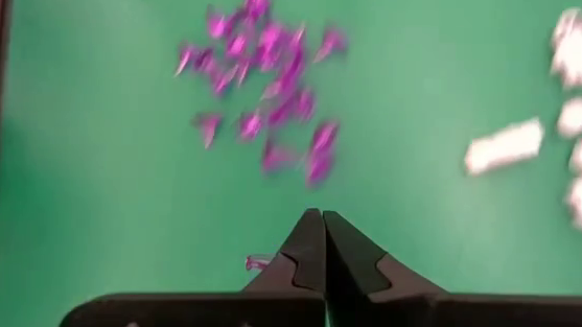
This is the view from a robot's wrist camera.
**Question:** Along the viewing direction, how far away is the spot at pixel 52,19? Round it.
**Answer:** The spot at pixel 52,19 has a depth from the camera of 13in.

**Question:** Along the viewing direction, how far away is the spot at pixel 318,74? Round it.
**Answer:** The spot at pixel 318,74 has a depth from the camera of 9in.

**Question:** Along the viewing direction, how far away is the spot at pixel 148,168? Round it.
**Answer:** The spot at pixel 148,168 has a depth from the camera of 10in.

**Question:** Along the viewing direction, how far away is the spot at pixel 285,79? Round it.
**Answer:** The spot at pixel 285,79 has a depth from the camera of 9in.

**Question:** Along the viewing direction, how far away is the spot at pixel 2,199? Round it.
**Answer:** The spot at pixel 2,199 has a depth from the camera of 11in.

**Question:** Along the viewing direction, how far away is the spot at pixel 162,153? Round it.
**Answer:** The spot at pixel 162,153 has a depth from the camera of 10in.

